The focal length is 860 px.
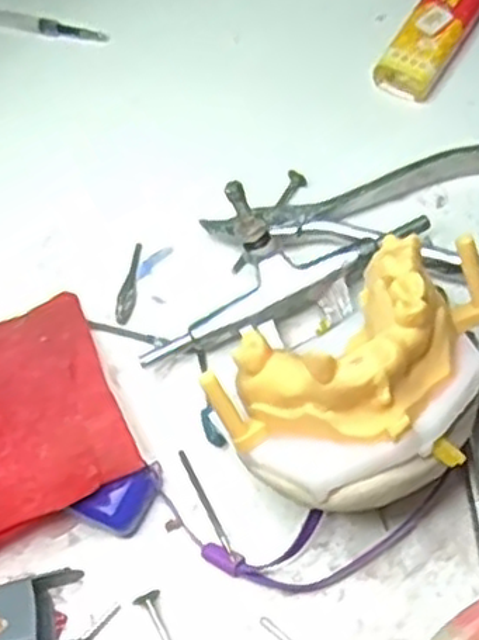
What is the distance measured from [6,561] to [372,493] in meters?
0.118

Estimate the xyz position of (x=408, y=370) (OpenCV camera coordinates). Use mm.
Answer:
(43, 13, 216)

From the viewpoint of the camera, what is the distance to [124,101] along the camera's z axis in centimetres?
35.9

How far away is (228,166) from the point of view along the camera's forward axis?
13.01 inches

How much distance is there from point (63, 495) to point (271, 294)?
90 mm

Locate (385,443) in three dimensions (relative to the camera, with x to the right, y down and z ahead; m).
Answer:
(0.036, 0.031, 0.211)

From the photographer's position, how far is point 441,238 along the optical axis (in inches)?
11.93

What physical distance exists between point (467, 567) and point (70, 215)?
0.190 m

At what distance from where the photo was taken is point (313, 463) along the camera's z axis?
0.219 metres

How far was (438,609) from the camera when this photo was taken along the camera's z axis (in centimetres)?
23.4

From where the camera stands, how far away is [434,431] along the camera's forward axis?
21.4cm

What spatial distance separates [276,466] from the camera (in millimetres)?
228

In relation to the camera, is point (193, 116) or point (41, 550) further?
point (193, 116)

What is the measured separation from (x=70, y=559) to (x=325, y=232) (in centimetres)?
13.5

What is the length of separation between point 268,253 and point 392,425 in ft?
0.304

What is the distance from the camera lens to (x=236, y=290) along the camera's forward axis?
301 millimetres

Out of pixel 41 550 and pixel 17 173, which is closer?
pixel 41 550

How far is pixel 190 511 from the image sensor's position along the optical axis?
0.262 metres

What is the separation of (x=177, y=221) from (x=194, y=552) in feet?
0.401

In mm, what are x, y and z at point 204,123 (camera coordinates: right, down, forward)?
(-12, -72, 345)
